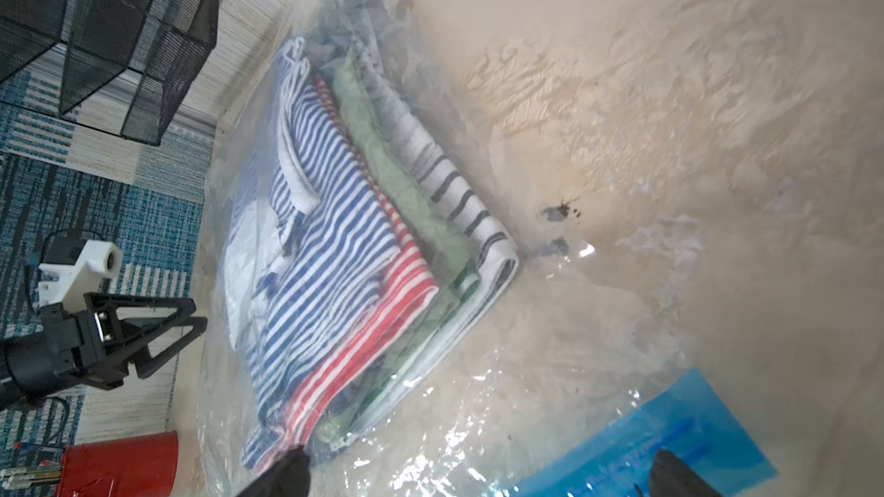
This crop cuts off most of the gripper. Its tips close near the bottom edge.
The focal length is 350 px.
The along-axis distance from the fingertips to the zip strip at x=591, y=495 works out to 0.019 m.
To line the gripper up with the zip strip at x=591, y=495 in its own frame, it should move 0.041 m right and 0.040 m down.
